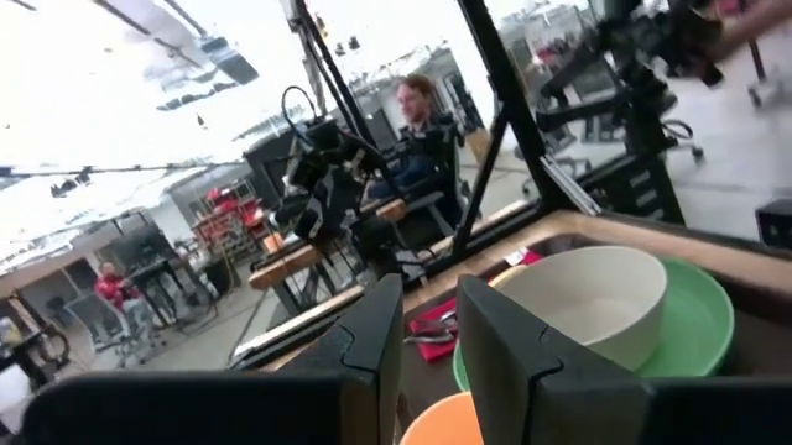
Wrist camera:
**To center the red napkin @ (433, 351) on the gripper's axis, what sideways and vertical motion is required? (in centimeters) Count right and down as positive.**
(3.4, 28.0)

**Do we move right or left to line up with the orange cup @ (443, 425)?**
right

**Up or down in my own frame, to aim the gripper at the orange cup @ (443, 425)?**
down

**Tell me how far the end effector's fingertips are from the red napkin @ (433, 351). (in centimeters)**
44.5

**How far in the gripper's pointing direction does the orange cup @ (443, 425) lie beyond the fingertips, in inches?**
5.0

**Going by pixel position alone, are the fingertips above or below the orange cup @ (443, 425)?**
above

